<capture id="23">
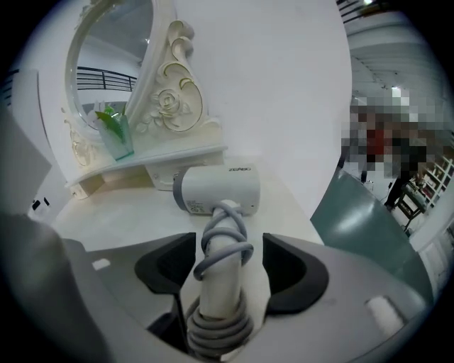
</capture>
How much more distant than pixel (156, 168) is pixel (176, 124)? The camera's distance to pixel (176, 124) is greater than its distance to pixel (156, 168) by 5.3 cm.
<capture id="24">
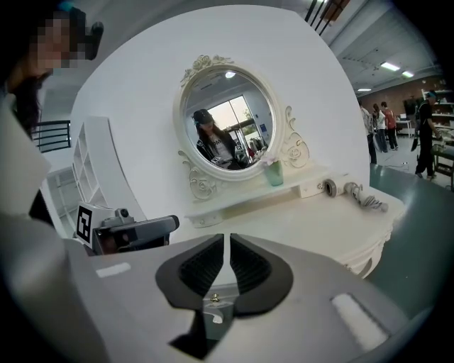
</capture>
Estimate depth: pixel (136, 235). In this image, the depth of pixel (136, 235) is roughly 11.4 cm.
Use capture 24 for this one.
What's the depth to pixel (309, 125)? In camera coordinates, pixel (309, 125) has a depth of 40.9 cm.
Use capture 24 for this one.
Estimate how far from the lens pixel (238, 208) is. The photo places pixel (238, 208) at a depth of 52.5 cm.
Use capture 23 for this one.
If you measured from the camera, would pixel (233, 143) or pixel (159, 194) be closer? Weighing pixel (233, 143) against pixel (159, 194) for camera distance, the nearer is pixel (159, 194).
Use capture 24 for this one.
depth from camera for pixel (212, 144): Pixel (212, 144) appears at a camera distance of 54.0 cm.
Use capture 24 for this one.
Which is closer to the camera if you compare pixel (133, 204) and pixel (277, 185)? Looking at pixel (133, 204) and pixel (277, 185), what sits nearer the lens is pixel (277, 185).
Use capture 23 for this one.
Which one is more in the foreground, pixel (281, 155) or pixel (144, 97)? Of pixel (281, 155) and pixel (144, 97), the camera is closer to pixel (144, 97).
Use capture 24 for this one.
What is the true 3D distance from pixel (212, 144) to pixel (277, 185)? Measured point to point, pixel (212, 144) and pixel (277, 185) are 37.4 cm apart.
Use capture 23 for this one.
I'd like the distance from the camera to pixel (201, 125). In camera coordinates, pixel (201, 125) has a depth of 24.3 cm.
